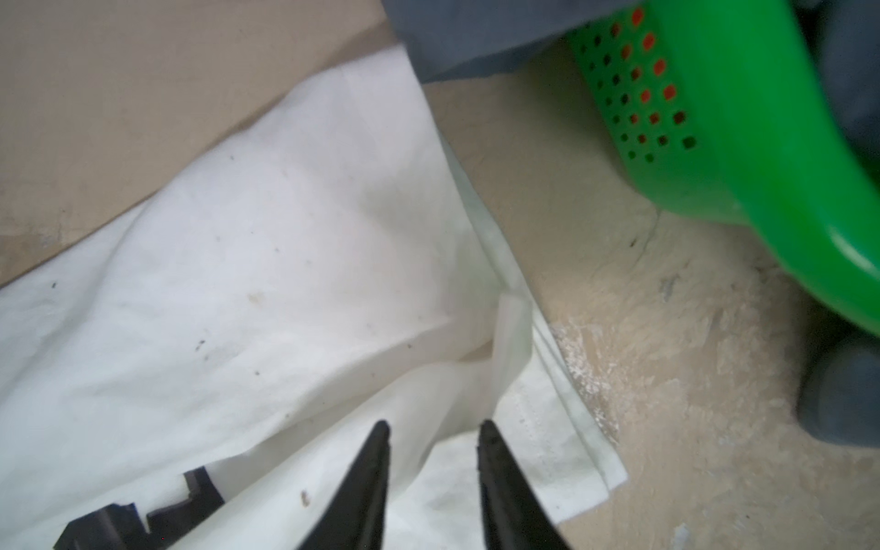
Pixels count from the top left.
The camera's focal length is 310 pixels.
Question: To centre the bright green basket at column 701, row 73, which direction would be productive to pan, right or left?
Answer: Right.

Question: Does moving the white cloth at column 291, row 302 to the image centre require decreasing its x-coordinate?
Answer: No.

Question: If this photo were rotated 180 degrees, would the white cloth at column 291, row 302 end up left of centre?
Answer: No.

